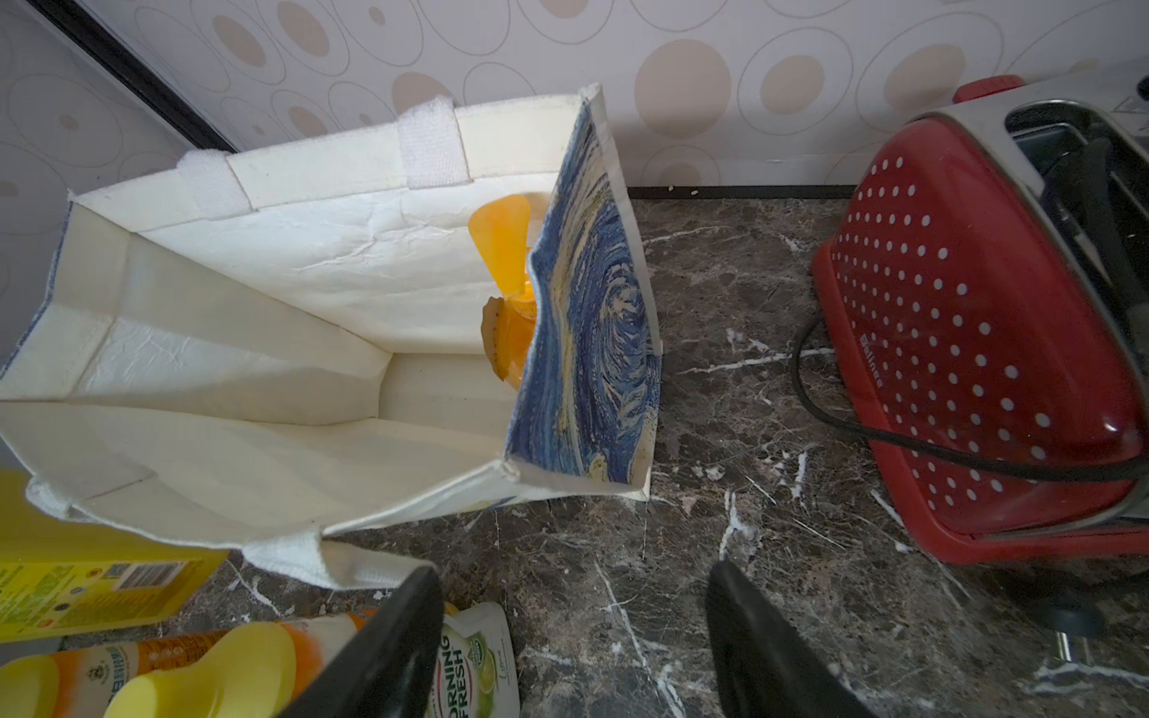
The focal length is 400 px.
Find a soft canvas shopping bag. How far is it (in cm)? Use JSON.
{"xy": [253, 392], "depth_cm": 34.6}
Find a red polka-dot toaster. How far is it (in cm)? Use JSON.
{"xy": [983, 262], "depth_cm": 21.2}
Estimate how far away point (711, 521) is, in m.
0.35
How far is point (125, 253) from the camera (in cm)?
27.5
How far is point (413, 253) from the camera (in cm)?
27.8
